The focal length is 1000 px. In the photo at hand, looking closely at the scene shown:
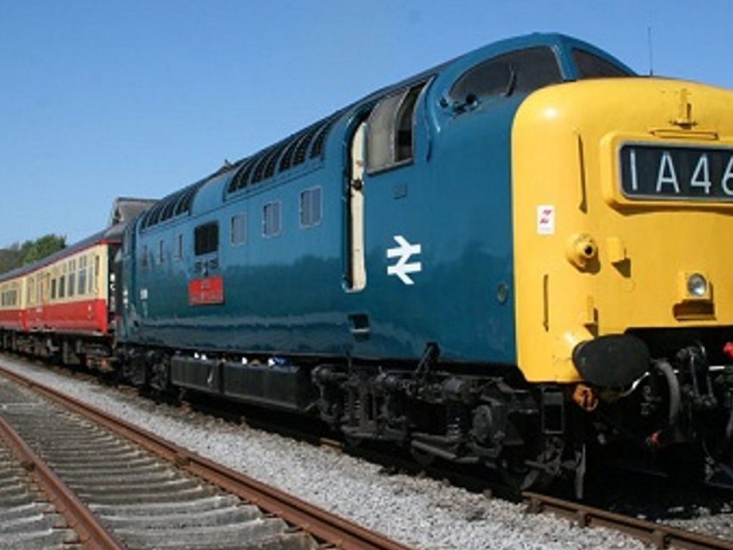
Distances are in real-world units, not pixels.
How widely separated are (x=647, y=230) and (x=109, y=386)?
18.0 meters

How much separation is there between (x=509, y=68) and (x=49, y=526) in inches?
199

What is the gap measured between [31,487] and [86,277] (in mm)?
15268

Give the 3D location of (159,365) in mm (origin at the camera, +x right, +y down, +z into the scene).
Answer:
(-3597, 1574, 17660)

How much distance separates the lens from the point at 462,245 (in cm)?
770

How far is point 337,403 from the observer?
10604mm

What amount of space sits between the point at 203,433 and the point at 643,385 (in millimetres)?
7632

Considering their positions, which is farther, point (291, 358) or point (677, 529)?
point (291, 358)

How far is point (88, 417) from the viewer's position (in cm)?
1548

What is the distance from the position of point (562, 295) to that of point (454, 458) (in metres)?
1.86

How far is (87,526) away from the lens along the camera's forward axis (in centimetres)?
704

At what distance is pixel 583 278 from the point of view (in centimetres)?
686

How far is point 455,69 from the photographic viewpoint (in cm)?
830

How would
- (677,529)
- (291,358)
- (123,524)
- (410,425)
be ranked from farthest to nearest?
(291,358), (410,425), (123,524), (677,529)

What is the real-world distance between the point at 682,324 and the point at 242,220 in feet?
22.7

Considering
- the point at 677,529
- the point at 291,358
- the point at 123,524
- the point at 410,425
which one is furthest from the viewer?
the point at 291,358

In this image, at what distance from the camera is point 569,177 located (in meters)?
6.96

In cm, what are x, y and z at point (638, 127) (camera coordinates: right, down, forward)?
(197, -107, 719)

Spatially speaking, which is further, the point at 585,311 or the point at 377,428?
the point at 377,428

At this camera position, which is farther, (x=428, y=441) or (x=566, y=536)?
(x=428, y=441)

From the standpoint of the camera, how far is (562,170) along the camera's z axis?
697cm

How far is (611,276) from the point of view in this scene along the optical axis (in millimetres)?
6931

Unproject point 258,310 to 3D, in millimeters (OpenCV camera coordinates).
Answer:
(-1303, 422, 12174)
